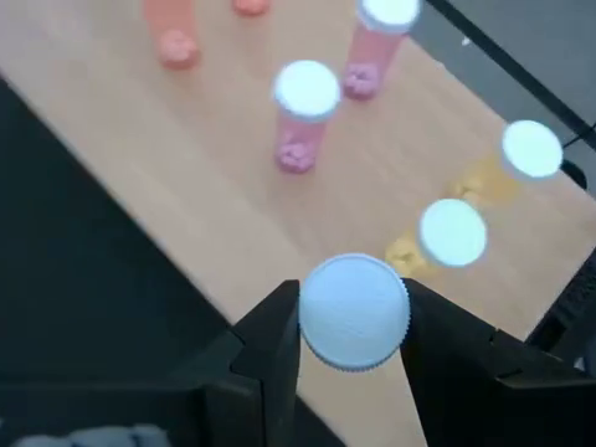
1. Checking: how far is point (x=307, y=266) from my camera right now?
about 203mm
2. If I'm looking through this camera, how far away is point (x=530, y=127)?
about 167mm
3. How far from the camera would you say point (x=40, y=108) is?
about 215mm
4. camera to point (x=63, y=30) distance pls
about 229mm
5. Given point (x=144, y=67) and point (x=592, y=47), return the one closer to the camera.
point (x=144, y=67)
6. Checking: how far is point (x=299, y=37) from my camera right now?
about 242mm
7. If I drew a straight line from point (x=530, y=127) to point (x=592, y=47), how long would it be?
about 1925mm
